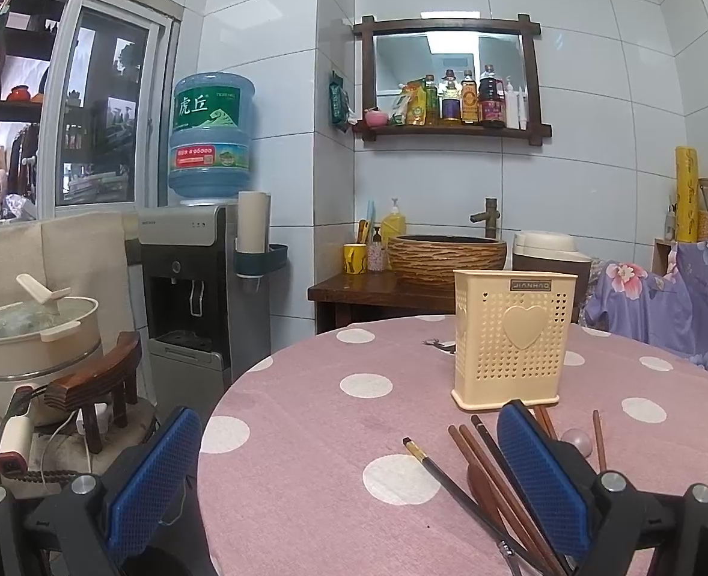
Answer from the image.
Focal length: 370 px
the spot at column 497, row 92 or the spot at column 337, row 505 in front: the spot at column 337, row 505
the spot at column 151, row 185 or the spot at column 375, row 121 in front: the spot at column 151, row 185
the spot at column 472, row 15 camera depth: 1162 millimetres
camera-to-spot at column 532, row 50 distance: 1101 millimetres
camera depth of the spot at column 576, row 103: 1126 millimetres
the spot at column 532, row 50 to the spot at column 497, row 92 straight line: 289 millimetres
